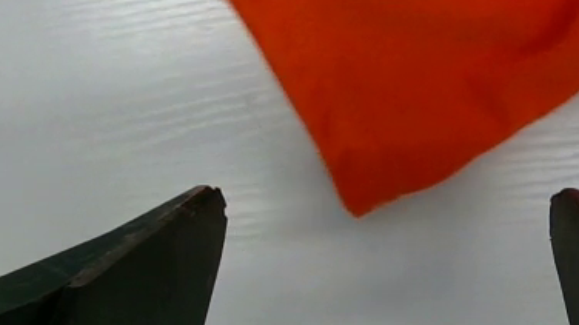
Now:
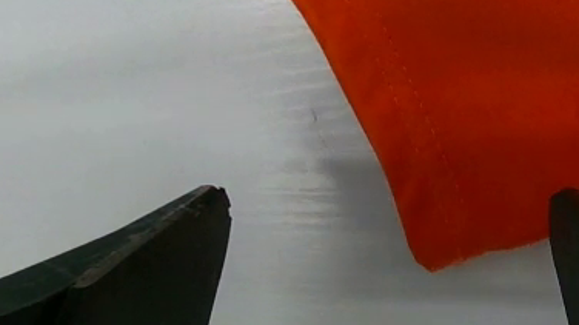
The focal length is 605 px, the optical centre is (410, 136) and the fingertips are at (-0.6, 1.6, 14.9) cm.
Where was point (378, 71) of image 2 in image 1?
[305, 56]
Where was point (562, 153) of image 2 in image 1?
[453, 112]
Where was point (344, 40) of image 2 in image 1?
[276, 32]
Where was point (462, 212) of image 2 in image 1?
[379, 165]
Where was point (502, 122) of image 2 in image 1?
[407, 92]
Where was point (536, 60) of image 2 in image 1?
[430, 44]
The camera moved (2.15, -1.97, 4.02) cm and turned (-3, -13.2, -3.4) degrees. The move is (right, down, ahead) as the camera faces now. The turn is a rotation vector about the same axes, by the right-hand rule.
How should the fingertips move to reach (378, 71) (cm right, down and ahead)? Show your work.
In image 1: (305, 56)
Lens distortion: small
Corrected for the turn = (305, 56) rotated by (3, 13.2, 3.4) degrees = (451, 23)
Disparity in x = 451 - 378 = 73 px
Pixels from centre = 451 - 410 = 41 px
Depth = (focal length · move right - pixels from centre · move ahead) / disparity = (605 · 2.15 - 41 · 4.02) / 73 = (1300.75 - 164.82) / 73 = 1135.93 / 73 = 15.6 cm
Right of the camera = (x - centre x) · depth / focal length = (378 - 410) · 15.6 / 605 = -0.8 cm
Down from the camera = (y - centre y) · depth / focal length = (71 - 136) · 15.6 / 605 = -1.7 cm
Offset = (right, down, depth) - fingertips = (-0.8, -1.7, 15.6) - (-0.6, 1.6, 14.9) = (-0.2, -3.3, 0.7) cm
Would the fingertips close on that exact spot? no
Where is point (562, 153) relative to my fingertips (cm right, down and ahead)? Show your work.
In image 1: (453, 112)
Lens distortion: small
Corrected for the turn = (453, 112) rotated by (3, 13.2, 3.4) degrees = (601, 85)
Disparity in y = 85 - 153 = -68 px
Pixels from centre = 85 - 136 = -51 px
Depth = (focal length · move down - pixels from centre · move ahead) / disparity = (605 · (-1.97) - (-51) · 4.02) / (-68) = (-1191.85 - (-205.02)) / (-68) = -986.83 / (-68) = 14.5 cm
Right of the camera = (x - centre x) · depth / focal length = (562 - 410) · 14.5 / 605 = 3.6 cm
Down from the camera = (y - centre y) · depth / focal length = (153 - 136) · 14.5 / 605 = 0.4 cm
Offset = (right, down, depth) - fingertips = (3.6, 0.4, 14.5) - (-0.6, 1.6, 14.9) = (4.2, -1.2, -0.4) cm
Would the fingertips close on that exact spot? maybe
